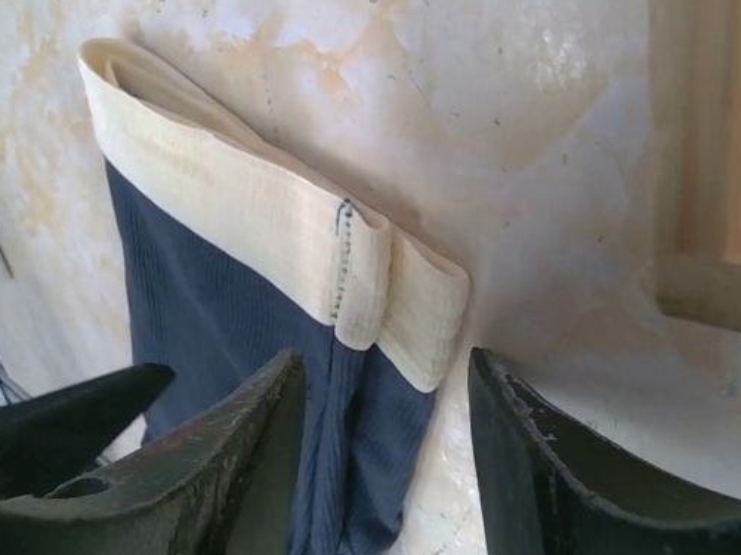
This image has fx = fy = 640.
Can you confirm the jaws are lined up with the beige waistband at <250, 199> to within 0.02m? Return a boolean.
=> False
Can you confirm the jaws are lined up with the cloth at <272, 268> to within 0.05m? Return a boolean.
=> True
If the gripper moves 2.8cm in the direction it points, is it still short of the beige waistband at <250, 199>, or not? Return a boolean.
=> True
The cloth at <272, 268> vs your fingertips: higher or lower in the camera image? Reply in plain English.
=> In the camera image, the cloth at <272, 268> appears higher than the fingertips.
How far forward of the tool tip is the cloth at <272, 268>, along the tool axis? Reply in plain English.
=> Counting only the direction the gripper points, the cloth at <272, 268> is ahead of the jaw tips by 1.2in.
